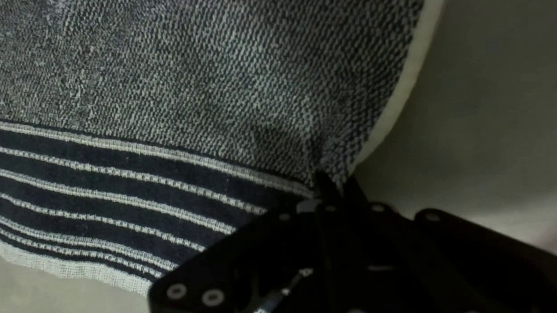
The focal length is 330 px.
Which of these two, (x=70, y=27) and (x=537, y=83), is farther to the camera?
(x=70, y=27)

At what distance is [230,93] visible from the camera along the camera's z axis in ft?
0.621

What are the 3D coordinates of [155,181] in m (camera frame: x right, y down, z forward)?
(-0.080, 0.017, 0.215)

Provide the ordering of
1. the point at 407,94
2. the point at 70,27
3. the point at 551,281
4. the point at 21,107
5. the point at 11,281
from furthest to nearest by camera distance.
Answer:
the point at 11,281, the point at 21,107, the point at 70,27, the point at 407,94, the point at 551,281

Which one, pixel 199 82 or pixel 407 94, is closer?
pixel 407 94

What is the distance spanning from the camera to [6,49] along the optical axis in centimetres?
23.3

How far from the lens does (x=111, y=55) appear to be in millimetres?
213

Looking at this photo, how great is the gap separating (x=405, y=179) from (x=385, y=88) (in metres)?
0.059

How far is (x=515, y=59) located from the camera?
0.165 metres

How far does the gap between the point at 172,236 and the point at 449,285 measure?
0.177 m

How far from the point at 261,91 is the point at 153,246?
5.08 inches

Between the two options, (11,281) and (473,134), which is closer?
(473,134)

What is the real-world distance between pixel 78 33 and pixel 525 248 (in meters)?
0.263

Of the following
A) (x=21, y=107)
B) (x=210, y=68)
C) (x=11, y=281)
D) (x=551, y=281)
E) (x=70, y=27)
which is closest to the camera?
(x=551, y=281)

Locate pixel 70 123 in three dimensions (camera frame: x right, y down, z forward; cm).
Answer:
(-14.8, -2.4, 23.3)

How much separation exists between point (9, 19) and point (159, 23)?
118 millimetres

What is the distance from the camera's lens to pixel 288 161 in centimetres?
18.4

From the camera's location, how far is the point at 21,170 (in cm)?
25.2

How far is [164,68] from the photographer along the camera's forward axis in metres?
0.201

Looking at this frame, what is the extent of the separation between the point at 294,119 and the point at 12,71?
0.699 feet

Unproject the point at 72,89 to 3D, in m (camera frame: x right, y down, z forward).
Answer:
(-0.142, -0.046, 0.227)

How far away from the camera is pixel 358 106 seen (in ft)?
0.544

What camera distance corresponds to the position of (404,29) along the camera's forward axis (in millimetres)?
155
